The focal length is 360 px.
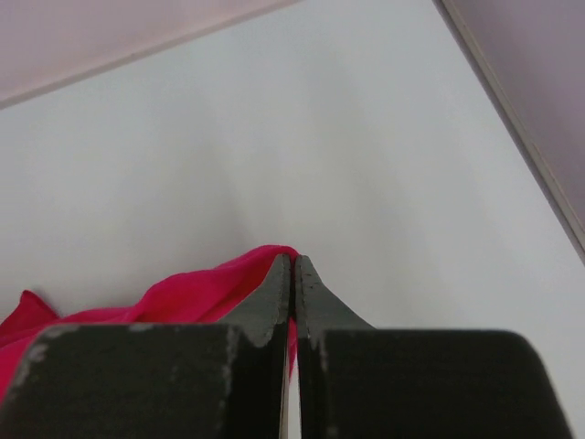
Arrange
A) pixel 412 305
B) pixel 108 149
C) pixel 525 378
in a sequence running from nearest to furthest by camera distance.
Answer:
pixel 525 378
pixel 412 305
pixel 108 149

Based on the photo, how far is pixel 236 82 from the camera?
1.605 ft

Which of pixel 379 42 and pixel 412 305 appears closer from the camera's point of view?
pixel 412 305

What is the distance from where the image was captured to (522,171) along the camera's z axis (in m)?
0.424

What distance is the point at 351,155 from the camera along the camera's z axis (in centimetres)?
44.7

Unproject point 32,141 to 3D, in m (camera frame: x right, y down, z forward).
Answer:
(-0.368, -0.112, 0.492)

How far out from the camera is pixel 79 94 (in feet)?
1.661

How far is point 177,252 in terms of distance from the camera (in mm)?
433

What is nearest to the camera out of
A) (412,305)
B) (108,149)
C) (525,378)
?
(525,378)

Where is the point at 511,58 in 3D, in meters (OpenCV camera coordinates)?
(0.278, -0.211, 0.458)

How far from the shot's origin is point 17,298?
43.5 cm

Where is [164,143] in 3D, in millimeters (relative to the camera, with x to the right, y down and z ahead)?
(-175, -105, 474)

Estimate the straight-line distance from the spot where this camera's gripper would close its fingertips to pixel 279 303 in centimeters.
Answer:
5.7

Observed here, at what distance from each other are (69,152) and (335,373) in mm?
560

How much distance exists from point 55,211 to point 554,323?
610mm

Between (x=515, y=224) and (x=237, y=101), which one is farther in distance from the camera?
(x=237, y=101)

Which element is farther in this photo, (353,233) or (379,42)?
(379,42)

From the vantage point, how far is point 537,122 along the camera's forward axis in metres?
0.452

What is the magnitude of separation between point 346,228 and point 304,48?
10.32 inches

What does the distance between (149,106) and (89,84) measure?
105 millimetres

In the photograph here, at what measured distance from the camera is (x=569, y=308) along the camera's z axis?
38.3 centimetres

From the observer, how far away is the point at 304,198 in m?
0.437

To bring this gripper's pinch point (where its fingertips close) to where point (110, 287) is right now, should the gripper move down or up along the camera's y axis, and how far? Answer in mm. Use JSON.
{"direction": "down", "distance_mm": 62}

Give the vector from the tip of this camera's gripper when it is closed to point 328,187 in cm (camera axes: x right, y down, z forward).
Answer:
(4.0, -5.9, 28.9)

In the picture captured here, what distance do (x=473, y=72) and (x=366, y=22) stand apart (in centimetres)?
16.2

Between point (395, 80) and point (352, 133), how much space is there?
96 millimetres

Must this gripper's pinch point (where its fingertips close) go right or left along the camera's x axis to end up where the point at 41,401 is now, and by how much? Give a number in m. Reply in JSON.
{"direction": "left", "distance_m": 0.021}
